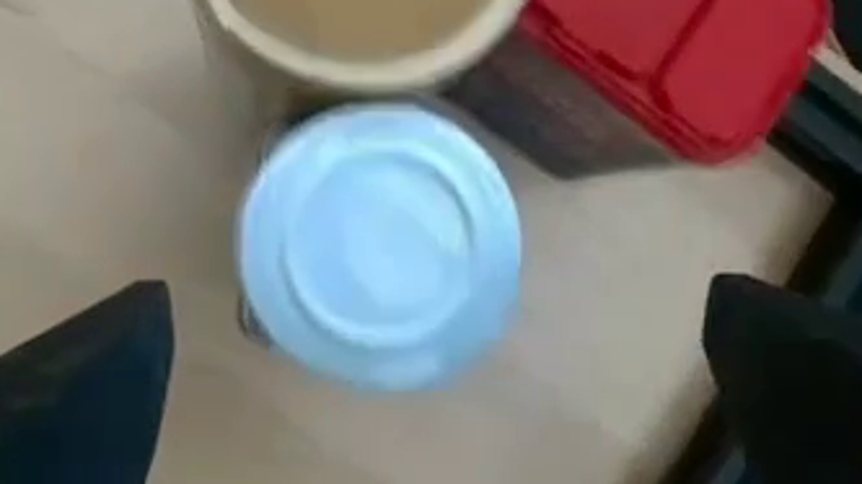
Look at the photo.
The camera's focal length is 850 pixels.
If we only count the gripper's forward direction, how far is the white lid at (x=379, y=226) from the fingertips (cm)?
2.2 cm or so.

